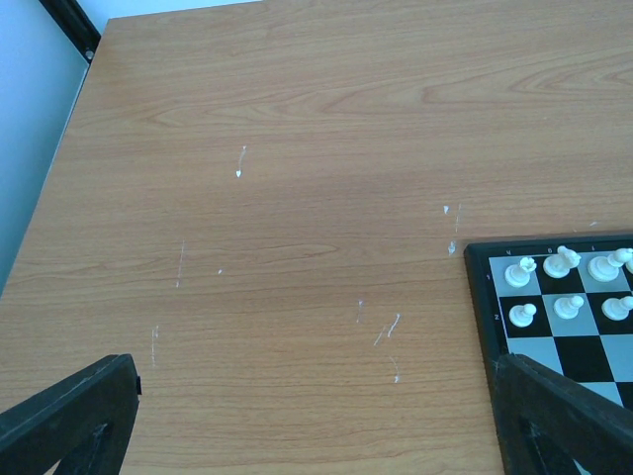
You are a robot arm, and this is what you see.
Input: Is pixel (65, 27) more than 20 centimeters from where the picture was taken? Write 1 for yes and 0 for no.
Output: 1
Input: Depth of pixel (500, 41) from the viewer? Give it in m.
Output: About 0.434 meters.
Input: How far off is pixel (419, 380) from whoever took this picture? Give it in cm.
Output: About 29.0 centimeters.
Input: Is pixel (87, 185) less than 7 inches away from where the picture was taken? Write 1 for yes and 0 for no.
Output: 0
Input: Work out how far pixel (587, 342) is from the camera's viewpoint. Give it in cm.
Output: About 27.2 centimeters.
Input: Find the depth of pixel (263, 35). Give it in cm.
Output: About 49.0 centimeters.
